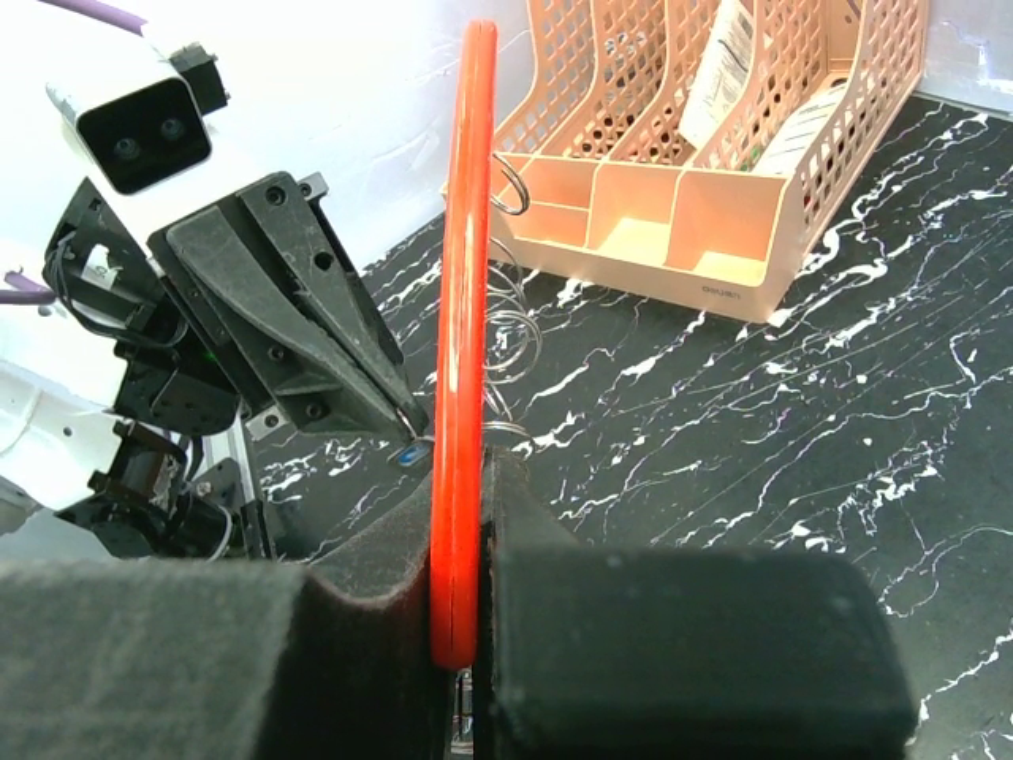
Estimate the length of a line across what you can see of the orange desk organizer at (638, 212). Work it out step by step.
Real size: about 31.5 cm
Edge pixels: (507, 160), (866, 160)
Size in the image = 866 - 507 = 359 px
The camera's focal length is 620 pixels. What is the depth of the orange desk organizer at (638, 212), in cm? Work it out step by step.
Distance from the camera = focal length * real size / size in the image = 620 * 31.5 / 359 = 54.4 cm
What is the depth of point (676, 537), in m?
0.403
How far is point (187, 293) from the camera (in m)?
0.247
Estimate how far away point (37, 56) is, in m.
0.549
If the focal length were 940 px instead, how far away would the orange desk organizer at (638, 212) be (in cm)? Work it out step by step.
Distance from the camera = focal length * real size / size in the image = 940 * 31.5 / 359 = 82.5 cm
